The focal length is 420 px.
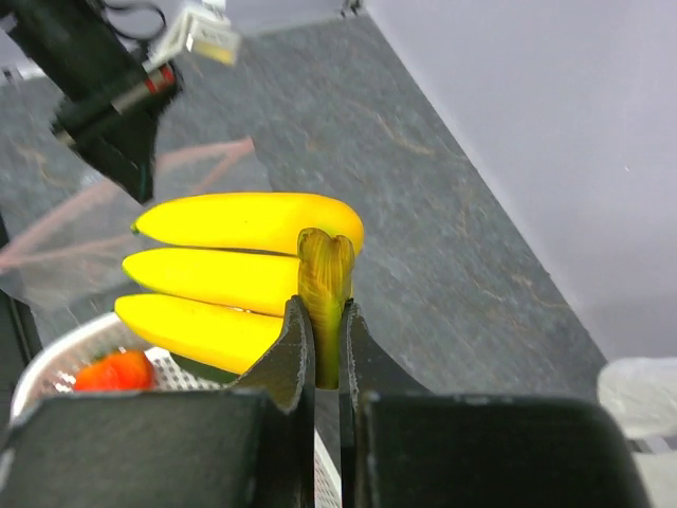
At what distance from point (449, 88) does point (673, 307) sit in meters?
0.49

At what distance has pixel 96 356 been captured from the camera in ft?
1.45

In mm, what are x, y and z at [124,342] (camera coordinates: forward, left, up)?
(457, 236, -97)

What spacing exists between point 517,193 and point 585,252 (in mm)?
144

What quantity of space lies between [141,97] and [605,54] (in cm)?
54.5

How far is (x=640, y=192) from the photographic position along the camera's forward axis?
0.54m

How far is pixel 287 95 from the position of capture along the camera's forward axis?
713 mm

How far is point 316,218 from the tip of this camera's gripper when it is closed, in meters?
0.06

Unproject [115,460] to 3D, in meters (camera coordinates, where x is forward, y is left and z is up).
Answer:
(0.031, 0.017, -0.016)

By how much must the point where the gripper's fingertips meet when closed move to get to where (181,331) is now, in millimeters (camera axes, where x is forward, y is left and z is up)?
(60, 77, -18)

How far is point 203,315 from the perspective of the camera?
20.4 centimetres

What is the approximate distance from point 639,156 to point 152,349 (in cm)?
65.4

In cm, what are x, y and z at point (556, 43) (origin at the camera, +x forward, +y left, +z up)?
(56.0, -30.2, 28.9)

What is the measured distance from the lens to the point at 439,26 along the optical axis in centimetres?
72.0

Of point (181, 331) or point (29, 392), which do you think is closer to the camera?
point (181, 331)

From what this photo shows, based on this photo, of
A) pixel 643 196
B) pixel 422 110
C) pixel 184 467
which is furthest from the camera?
pixel 422 110

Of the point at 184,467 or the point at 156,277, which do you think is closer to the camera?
the point at 184,467

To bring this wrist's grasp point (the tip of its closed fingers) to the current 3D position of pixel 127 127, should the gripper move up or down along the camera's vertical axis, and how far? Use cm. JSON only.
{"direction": "up", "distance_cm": 12.2}

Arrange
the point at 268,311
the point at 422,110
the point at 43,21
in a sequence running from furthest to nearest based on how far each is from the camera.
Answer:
the point at 422,110 > the point at 43,21 > the point at 268,311

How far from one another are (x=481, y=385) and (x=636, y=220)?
0.31 meters

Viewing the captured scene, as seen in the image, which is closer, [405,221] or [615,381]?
[615,381]

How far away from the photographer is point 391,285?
0.61 meters

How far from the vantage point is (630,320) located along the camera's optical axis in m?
0.60

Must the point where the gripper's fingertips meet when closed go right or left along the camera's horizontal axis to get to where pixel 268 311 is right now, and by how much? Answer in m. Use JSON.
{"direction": "left", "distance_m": 0.028}

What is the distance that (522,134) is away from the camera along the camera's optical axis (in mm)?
654

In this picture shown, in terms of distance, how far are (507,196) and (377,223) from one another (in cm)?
25.0

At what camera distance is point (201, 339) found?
7.86 inches
